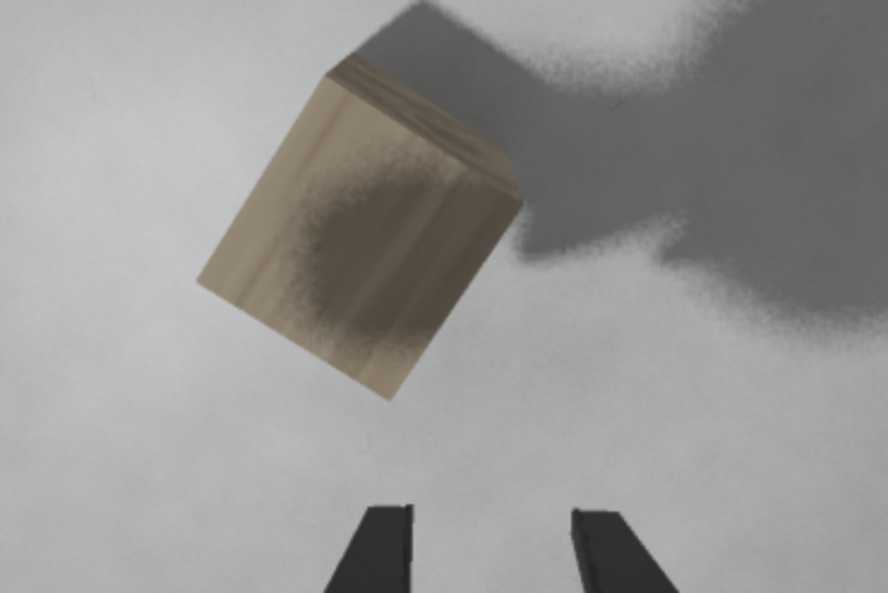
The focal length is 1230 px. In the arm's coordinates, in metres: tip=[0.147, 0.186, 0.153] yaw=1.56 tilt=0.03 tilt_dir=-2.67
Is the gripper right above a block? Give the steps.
Block: at (366, 226)
Spot straight below the gripper: (476, 323)
Offset right in the picture ≈ -0.020 m
Offset up in the picture ≈ 0.033 m
Picture right, in the arm's axes = (cos(yaw), sin(yaw)) = (cos(1.56), sin(1.56)) = (0.011, 1.000)
Picture up, in the arm's axes = (-sin(yaw), cos(yaw)) = (-1.000, 0.011)
Move = offset right * picture right + offset up * picture up = -0.020 * (0.011, 1.000) + 0.033 * (-1.000, 0.011) = (-0.033, -0.020) m
Goal = tip + move = (0.147, 0.186) + (-0.033, -0.020) = (0.114, 0.166) m
Distance to move = sqrt((-0.033)^2 + (-0.020)^2) = 0.039 m
Lined up (within 0.02 m)? 0.039 >= 0.02, so no
